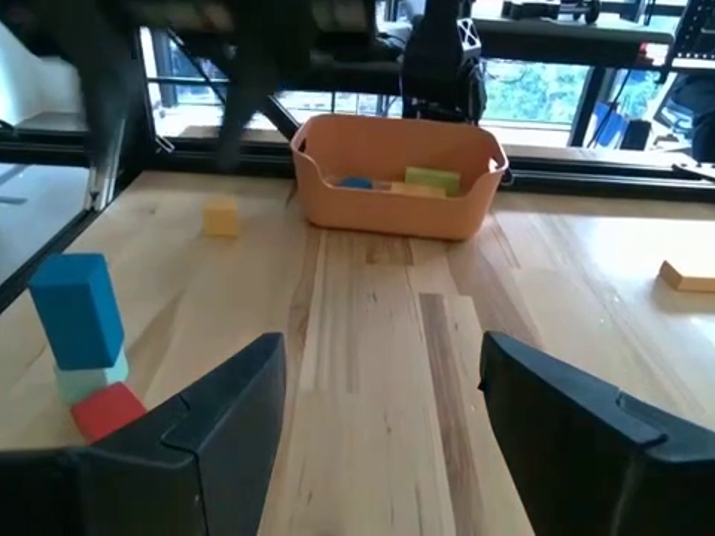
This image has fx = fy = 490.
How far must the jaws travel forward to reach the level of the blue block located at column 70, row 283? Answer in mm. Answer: 129mm
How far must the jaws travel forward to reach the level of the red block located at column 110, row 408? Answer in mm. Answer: 130mm
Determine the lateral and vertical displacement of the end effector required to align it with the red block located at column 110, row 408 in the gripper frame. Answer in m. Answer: left by 0.142m and down by 0.114m
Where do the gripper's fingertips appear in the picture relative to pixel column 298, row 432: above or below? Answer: above
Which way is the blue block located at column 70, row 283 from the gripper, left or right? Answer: left
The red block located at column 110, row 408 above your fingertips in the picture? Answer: no
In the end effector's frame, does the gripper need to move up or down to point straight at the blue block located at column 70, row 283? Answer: down
